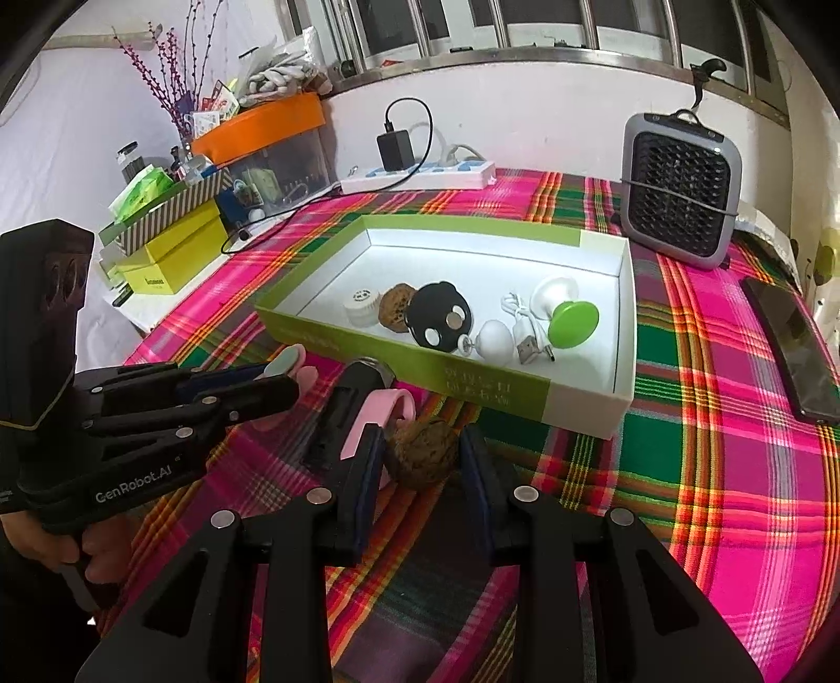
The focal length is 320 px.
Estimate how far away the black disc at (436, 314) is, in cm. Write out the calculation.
True size ≈ 3.8 cm
Edge pixels: (417, 290), (458, 343)
Apparent size = √((458 - 417)² + (343 - 290)²) = 67 px
Distance from the camera = focal length × true size / apparent size = 320 × 3.8 / 67 = 18.1 cm
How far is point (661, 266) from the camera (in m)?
0.22
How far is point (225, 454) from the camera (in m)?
0.17
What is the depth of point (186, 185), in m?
0.39
